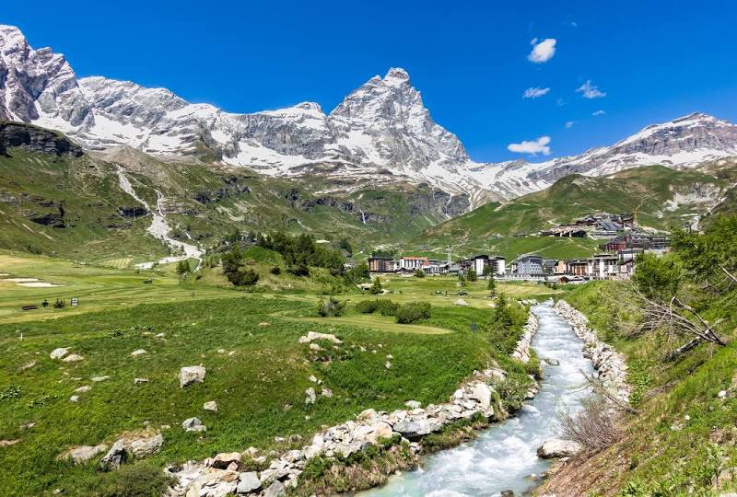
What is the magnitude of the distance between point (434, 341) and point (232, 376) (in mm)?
22595

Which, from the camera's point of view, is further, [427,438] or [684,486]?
[427,438]

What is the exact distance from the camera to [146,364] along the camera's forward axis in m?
35.5

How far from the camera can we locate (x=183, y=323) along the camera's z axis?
2205 inches

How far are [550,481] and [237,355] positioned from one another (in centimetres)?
2610

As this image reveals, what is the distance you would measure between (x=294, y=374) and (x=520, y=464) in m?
18.4

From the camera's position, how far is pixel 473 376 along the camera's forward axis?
41.6 meters

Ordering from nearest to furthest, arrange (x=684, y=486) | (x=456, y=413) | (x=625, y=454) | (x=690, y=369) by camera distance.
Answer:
(x=684, y=486)
(x=625, y=454)
(x=690, y=369)
(x=456, y=413)

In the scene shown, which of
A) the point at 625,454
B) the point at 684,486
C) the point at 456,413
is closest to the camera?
the point at 684,486

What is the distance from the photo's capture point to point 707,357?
2562 cm

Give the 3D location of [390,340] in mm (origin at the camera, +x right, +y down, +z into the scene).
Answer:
(2365, 10116, 46594)

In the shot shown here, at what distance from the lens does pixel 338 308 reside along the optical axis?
232ft

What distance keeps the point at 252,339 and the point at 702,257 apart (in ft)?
184

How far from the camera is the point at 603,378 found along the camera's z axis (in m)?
44.2

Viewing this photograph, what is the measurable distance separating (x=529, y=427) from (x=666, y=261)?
49735 millimetres

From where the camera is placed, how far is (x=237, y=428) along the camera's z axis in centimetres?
2952

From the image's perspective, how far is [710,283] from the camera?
50.2 meters

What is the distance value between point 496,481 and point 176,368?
2528 cm

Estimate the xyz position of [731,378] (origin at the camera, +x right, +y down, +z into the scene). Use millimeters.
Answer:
(16949, 6095, 19938)

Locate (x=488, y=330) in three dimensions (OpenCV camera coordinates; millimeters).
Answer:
(17647, 12102, 62594)

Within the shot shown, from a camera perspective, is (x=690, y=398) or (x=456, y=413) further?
(x=456, y=413)

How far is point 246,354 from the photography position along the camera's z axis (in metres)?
37.8

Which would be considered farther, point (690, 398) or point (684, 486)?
point (690, 398)
